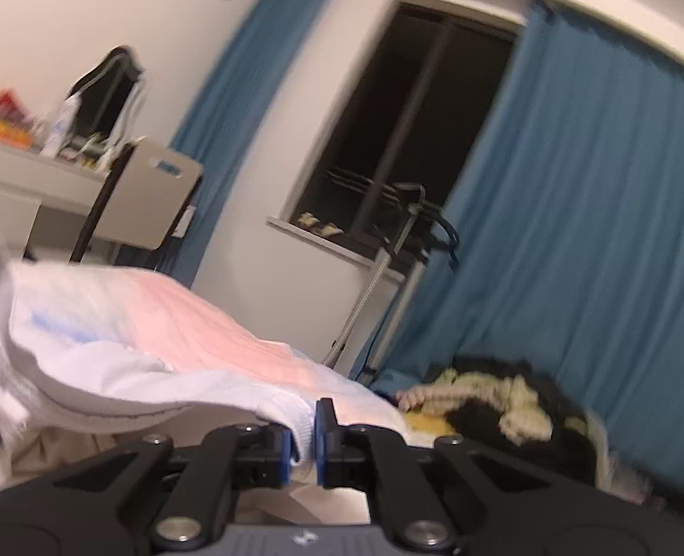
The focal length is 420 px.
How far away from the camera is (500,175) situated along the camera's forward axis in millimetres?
1569

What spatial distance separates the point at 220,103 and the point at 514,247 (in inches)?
60.26

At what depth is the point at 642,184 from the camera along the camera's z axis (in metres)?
1.383

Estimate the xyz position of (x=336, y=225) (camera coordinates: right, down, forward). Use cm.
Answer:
(-2.4, -24.6, 195.8)

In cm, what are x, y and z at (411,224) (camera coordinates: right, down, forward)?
(23.0, -17.6, 137.1)

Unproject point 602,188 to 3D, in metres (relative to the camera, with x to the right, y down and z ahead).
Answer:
(1.062, -0.376, 1.445)

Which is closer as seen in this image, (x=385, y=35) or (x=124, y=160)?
(x=124, y=160)

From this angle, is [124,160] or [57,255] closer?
[124,160]

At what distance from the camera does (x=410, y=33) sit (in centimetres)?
191.9

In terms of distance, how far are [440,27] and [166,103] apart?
143.8 cm

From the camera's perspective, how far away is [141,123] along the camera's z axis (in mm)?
1740

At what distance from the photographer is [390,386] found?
1395 mm

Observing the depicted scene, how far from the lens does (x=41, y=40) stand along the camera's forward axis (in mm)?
1088

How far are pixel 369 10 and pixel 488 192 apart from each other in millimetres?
1169

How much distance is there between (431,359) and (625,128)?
1312mm

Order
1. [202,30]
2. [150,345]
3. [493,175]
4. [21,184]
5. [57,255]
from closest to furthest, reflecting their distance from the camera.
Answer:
[150,345] < [21,184] < [57,255] < [493,175] < [202,30]

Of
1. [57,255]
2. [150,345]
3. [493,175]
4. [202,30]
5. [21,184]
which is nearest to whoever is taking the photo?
[150,345]

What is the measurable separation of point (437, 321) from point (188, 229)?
120.5cm

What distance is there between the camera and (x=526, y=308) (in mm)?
1525

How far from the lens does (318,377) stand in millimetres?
643

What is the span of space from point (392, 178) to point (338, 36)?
81.6cm

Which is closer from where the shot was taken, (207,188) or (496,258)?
(496,258)

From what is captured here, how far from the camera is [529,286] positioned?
5.062 feet
